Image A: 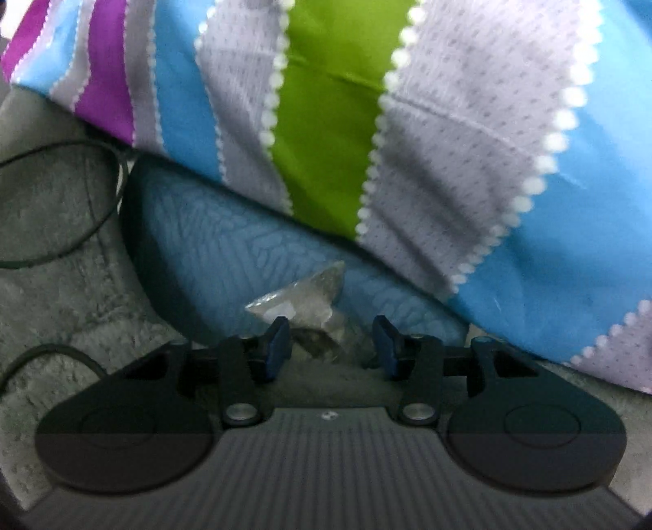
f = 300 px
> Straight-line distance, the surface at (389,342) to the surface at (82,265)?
9.2 inches.
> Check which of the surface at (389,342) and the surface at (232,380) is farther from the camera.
The surface at (389,342).
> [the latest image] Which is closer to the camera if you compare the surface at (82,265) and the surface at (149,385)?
The surface at (149,385).
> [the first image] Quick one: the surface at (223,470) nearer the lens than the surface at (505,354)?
Yes.
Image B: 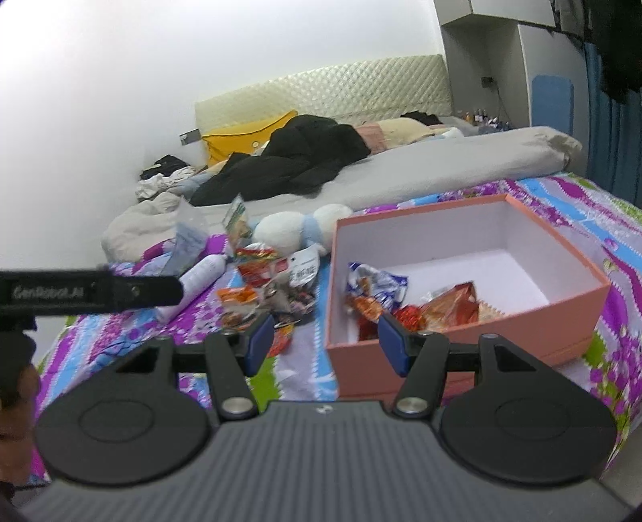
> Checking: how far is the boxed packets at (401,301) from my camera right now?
18.5 inches.
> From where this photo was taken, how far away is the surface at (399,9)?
62.4 inches.
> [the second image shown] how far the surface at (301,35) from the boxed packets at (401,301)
79.5 inches.
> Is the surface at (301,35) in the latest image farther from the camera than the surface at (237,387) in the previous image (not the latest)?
Yes.
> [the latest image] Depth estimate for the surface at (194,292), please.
23.6 inches.
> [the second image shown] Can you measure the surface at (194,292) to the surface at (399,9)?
87.6 inches.
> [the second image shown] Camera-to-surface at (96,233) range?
50.5 inches.
